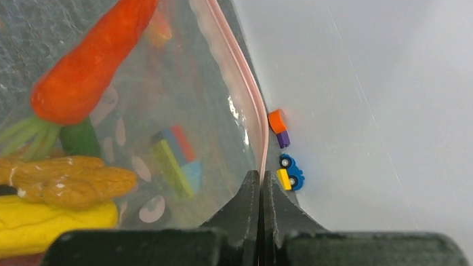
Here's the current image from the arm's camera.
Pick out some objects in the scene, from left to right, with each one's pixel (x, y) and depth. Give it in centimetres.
- orange and purple toy: [277, 125], 74.2 cm
- blue toy car: [296, 178], 71.1 cm

